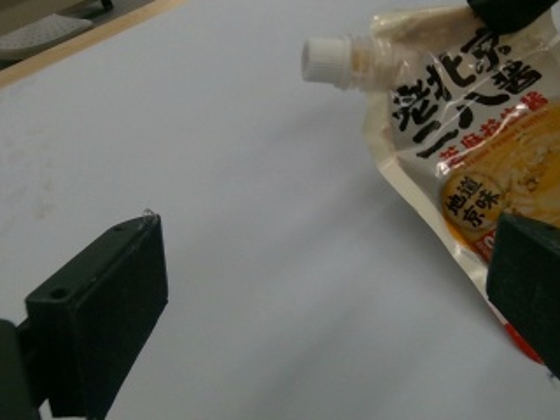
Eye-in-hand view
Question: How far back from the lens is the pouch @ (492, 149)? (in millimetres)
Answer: Roughly 154 mm

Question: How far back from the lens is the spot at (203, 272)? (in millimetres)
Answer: Roughly 195 mm

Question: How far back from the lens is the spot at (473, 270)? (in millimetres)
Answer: Roughly 159 mm

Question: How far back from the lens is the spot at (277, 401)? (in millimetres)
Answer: Roughly 152 mm

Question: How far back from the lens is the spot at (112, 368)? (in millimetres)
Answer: Roughly 73 mm

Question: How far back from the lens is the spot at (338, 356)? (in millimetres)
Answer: Roughly 159 mm

